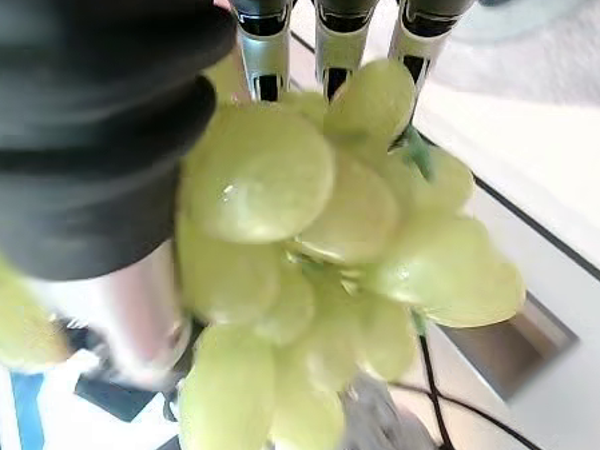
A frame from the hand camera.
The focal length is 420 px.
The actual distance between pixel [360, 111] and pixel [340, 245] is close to 38 mm.
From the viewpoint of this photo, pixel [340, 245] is 89 mm away.
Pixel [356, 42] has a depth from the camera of 147 mm.
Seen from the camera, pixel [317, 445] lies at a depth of 116 mm.
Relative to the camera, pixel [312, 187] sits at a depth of 73 mm.
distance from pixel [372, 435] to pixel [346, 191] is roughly 186 mm
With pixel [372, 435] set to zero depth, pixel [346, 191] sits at -140 mm.
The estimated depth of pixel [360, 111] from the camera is 107 mm.
